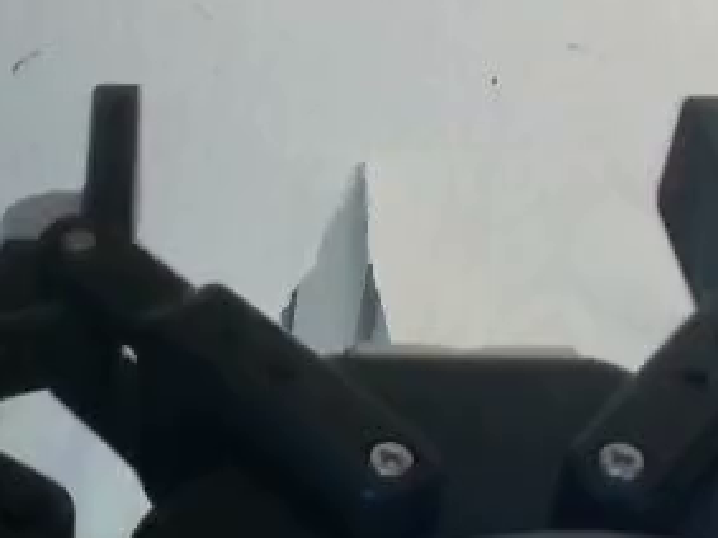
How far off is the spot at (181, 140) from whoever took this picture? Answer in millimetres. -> About 674 mm from the camera.
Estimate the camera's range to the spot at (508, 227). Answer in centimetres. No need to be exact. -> Depth: 71 cm.
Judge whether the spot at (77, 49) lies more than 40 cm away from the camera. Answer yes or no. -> yes
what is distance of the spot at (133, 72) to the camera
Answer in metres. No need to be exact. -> Looks like 0.65 m.
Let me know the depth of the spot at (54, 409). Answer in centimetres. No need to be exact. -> 77 cm.
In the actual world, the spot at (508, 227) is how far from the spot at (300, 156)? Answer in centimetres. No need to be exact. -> Close to 10 cm.
